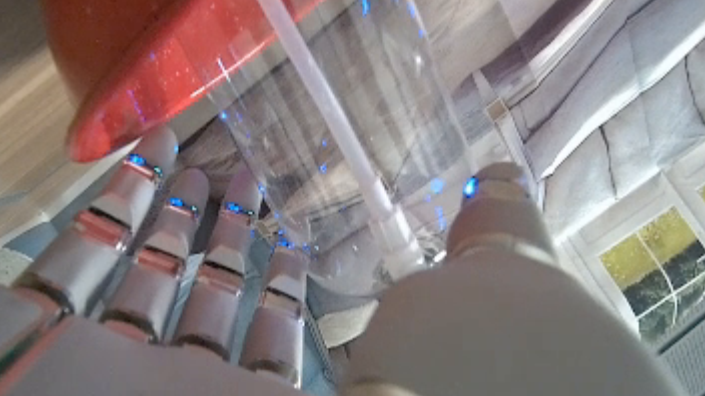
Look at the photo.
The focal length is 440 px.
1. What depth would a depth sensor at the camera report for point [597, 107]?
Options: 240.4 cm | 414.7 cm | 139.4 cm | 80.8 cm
80.8 cm
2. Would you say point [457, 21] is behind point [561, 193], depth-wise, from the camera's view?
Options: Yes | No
No
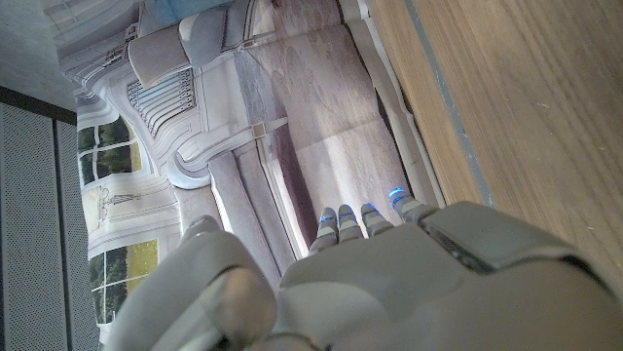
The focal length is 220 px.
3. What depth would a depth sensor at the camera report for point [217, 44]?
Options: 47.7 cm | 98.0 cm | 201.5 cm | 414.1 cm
47.7 cm
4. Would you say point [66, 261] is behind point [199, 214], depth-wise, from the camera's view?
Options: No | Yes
Yes
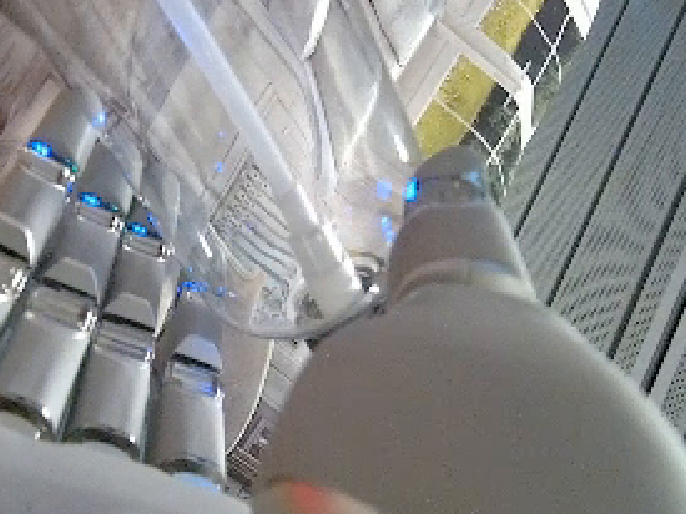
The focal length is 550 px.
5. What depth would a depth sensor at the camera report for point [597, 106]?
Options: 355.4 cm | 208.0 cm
208.0 cm
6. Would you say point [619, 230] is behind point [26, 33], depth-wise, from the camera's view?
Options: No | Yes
Yes
